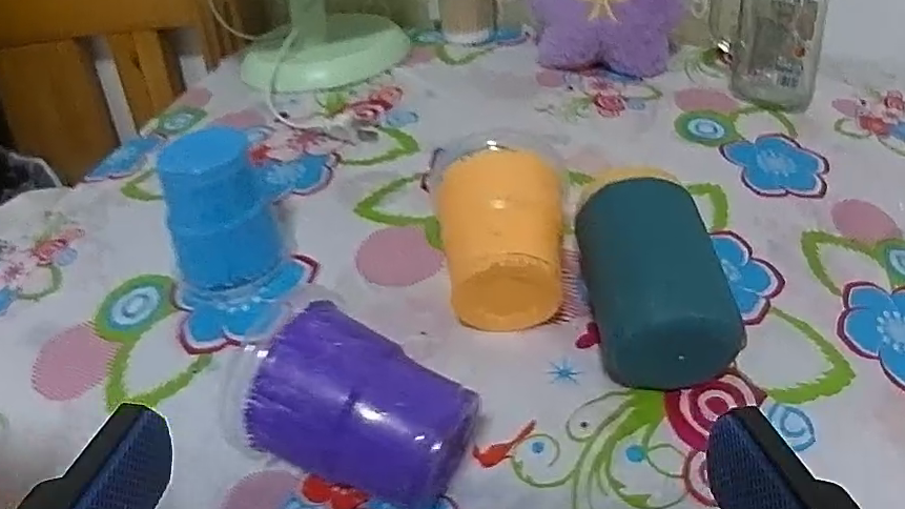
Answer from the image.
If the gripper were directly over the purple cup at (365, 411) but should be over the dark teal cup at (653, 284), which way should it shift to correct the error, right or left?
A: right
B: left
A
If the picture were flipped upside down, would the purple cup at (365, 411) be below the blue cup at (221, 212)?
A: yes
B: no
B
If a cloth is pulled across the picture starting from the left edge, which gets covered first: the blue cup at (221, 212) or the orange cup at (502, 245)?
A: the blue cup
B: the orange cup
A
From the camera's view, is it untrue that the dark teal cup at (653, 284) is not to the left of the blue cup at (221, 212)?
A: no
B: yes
A
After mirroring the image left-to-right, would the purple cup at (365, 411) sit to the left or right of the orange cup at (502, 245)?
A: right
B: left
A
